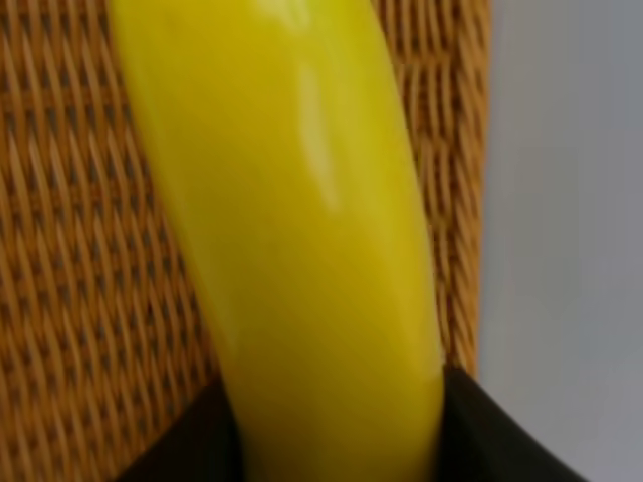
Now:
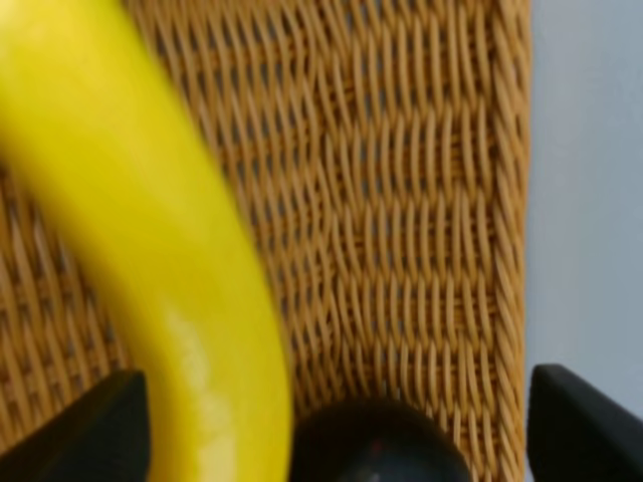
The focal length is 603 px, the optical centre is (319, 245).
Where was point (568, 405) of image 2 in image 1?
on the gripper
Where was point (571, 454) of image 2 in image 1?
on the gripper
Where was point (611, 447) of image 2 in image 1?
on the gripper
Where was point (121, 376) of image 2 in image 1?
on the gripper
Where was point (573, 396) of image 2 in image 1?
on the gripper
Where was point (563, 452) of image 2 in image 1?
on the gripper
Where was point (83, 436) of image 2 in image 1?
on the gripper
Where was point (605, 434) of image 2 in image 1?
on the gripper
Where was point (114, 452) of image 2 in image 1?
on the gripper
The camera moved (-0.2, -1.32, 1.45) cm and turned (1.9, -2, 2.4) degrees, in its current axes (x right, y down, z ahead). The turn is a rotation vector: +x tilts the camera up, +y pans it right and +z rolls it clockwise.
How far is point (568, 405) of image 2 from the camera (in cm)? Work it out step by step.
In image 1: it moves with the camera, so can't triangulate
Depth by eye ≈ 10.3 cm
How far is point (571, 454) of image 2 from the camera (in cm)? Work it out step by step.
In image 1: it moves with the camera, so can't triangulate
Depth by eye ≈ 10.3 cm
